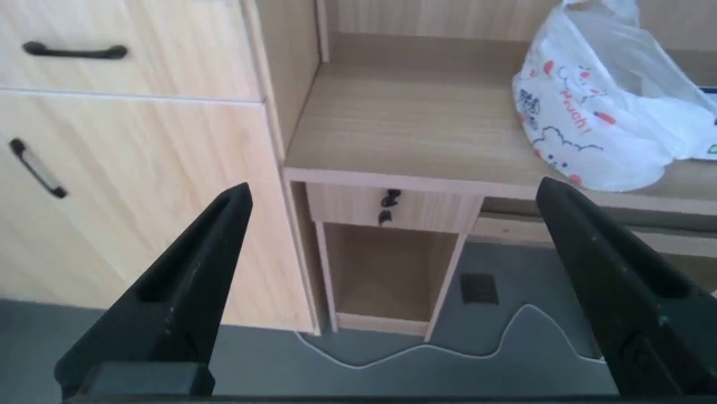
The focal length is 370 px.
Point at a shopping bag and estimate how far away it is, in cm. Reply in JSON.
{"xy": [604, 107], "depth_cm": 44.7}
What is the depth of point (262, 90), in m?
0.43
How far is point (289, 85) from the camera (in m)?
0.52
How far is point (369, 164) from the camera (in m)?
0.52
